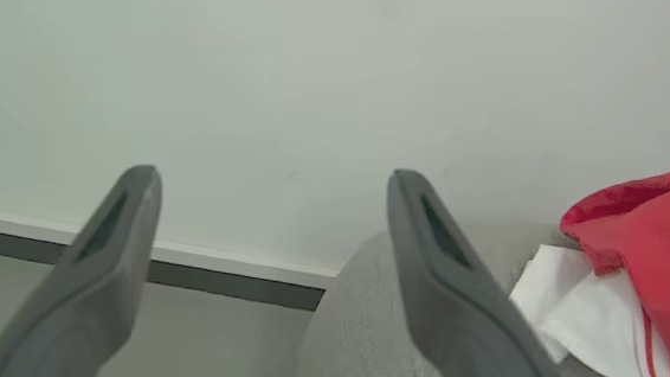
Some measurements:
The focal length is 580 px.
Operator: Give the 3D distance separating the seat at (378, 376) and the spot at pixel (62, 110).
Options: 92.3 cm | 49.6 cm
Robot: 49.6 cm
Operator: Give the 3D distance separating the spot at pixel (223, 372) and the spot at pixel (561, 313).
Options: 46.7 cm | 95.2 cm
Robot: 46.7 cm
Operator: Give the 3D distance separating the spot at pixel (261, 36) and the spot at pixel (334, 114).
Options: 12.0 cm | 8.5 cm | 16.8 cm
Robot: 12.0 cm
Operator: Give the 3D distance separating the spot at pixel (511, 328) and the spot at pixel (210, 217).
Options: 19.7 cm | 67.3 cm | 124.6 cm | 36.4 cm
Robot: 67.3 cm
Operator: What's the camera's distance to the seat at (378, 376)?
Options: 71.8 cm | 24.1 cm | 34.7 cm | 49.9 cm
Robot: 34.7 cm
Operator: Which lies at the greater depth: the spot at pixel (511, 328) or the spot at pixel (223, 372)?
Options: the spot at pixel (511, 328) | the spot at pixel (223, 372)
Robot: the spot at pixel (223, 372)
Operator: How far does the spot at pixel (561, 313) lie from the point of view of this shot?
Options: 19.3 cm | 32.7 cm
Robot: 32.7 cm
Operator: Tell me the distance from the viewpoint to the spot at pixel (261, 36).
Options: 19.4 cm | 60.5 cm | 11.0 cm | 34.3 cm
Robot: 60.5 cm
